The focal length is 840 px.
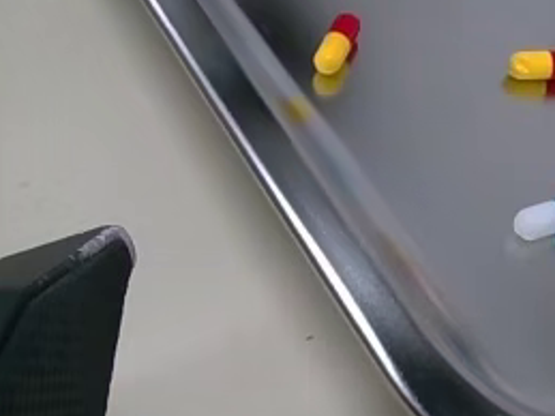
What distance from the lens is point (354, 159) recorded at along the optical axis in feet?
0.64

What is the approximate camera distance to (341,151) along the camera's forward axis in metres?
0.20

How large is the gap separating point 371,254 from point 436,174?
0.151 feet

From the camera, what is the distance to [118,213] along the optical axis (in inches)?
7.55

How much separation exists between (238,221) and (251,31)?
6.0 centimetres

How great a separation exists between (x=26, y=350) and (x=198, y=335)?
3.94 inches

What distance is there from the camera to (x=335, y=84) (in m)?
0.21

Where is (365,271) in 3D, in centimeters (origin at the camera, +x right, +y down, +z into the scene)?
(1.6, 1.1, 15.0)

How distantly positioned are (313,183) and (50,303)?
89 mm

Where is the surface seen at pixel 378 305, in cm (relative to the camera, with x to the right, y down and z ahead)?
(1.8, 1.7, 14.6)

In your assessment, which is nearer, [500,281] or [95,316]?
[95,316]

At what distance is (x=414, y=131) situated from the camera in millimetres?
200

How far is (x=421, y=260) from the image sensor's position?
0.18m

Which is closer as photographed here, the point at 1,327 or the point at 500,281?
the point at 1,327

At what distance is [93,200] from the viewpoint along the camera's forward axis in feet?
0.64

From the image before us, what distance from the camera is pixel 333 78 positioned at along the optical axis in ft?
0.69

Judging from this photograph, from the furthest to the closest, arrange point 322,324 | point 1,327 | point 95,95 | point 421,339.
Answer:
1. point 95,95
2. point 322,324
3. point 421,339
4. point 1,327

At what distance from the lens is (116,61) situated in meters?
0.22

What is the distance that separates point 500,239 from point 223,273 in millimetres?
61

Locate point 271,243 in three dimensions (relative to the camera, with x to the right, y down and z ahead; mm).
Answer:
(-1, 8, 185)

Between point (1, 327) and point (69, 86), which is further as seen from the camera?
point (69, 86)

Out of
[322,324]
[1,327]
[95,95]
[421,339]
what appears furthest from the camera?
[95,95]
